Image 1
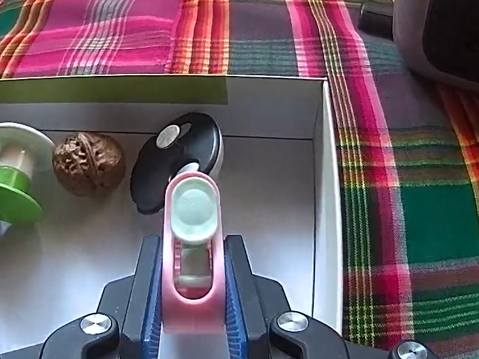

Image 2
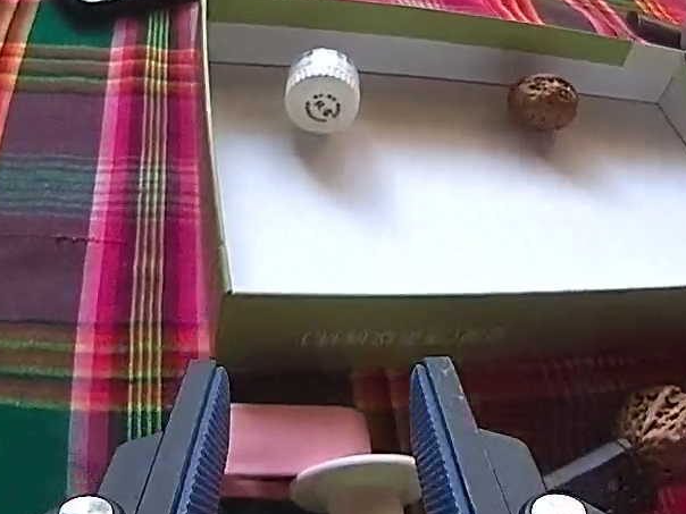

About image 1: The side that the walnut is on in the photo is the left.
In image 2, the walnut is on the right.
